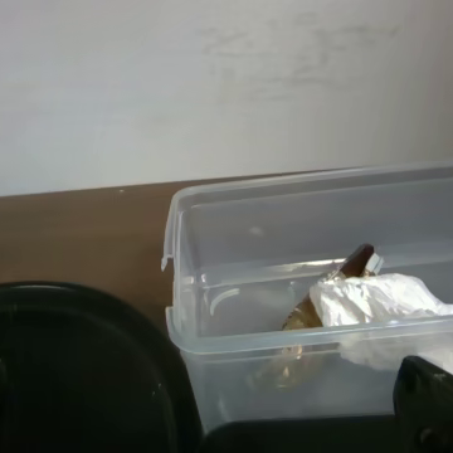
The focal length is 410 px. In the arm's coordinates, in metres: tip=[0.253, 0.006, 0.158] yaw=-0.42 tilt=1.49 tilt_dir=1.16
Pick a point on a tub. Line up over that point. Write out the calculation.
Tub: at (227, 271)
Where the gripper would land: below the image
Gap right in the image ≈ 0.010 m
Gap up in the image ≈ 0.262 m
Image right, in the arm's axes = (cos(yaw), sin(yaw)) = (cos(-0.42), sin(-0.42)) = (0.913, -0.408)
Image up, in the arm's axes = (-sin(yaw), cos(yaw)) = (0.408, 0.913)
Move = gap right × image right + gap up × image up = 0.010 × (0.913, -0.408) + 0.262 × (0.408, 0.913) = (0.116, 0.235) m
Target = tip + move = (0.253, 0.006) + (0.116, 0.235) = (0.369, 0.241) m
Distance to move = √(0.116² + 0.235²) = 0.262 m
Lined up before moving (within 0.02 m)? 0.262 ≥ 0.02, so no
